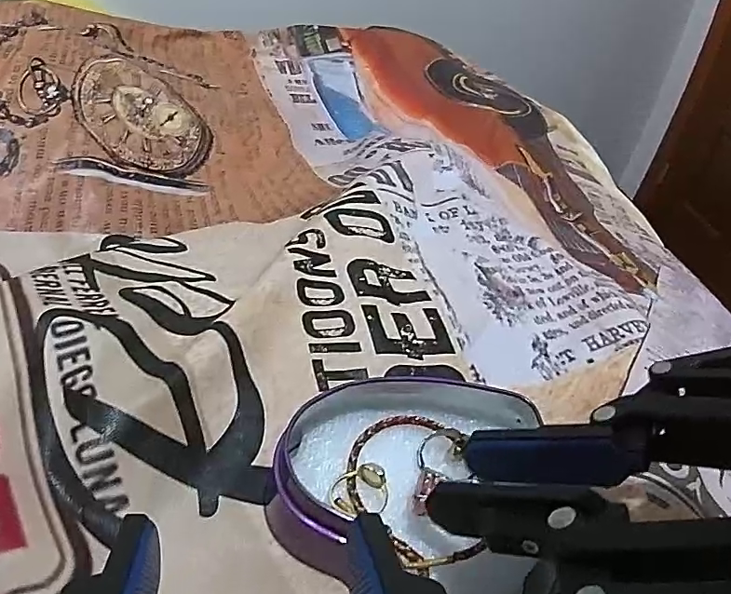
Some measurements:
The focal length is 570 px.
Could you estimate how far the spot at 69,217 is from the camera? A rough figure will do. 35 cm.
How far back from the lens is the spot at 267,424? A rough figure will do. 21 cm.
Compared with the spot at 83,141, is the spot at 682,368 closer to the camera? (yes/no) Yes.
